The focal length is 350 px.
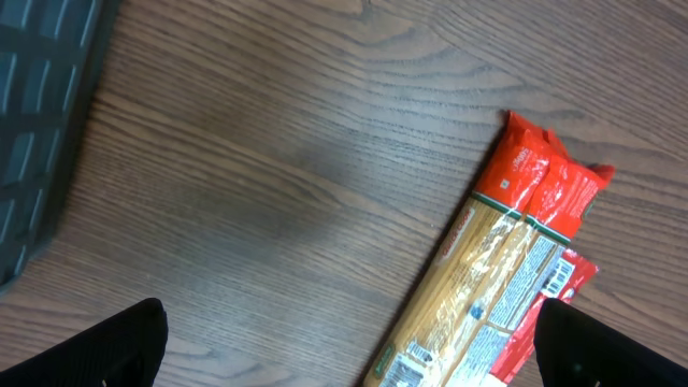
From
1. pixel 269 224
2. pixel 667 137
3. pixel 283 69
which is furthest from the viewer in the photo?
pixel 667 137

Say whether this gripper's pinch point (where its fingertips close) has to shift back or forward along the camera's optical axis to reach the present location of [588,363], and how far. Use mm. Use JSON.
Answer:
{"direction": "back", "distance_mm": 23}

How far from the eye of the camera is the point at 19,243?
20.6 centimetres

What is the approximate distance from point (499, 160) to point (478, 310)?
111mm

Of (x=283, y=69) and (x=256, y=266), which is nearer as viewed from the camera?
(x=283, y=69)

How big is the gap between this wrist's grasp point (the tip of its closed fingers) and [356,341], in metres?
0.216

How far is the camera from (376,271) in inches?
11.06

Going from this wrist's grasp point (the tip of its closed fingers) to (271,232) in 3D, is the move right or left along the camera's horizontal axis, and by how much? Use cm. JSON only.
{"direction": "left", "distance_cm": 5.6}

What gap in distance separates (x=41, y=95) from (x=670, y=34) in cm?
42.4

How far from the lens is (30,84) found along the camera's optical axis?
0.166 metres

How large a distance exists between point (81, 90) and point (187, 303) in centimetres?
16.5

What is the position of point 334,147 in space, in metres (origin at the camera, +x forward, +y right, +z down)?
(0.259, -0.008, -0.035)

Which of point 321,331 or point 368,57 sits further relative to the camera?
point 321,331

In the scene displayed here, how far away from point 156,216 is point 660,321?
447 mm

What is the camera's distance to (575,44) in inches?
10.37

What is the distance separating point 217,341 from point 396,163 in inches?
7.88

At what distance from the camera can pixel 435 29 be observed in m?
0.250

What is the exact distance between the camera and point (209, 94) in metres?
0.242

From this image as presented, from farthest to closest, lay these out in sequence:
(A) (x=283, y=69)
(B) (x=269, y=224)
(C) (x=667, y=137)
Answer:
(C) (x=667, y=137), (B) (x=269, y=224), (A) (x=283, y=69)

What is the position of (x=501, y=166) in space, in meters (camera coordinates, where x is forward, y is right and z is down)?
(0.252, 0.113, -0.021)

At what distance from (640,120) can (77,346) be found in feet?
1.220

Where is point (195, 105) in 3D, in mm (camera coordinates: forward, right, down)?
(243, -105, -62)

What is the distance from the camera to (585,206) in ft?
0.824

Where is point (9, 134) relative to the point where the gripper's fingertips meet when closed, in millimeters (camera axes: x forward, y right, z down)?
(67, -157, -62)

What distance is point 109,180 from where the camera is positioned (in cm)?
24.6

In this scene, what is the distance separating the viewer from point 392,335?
279 mm
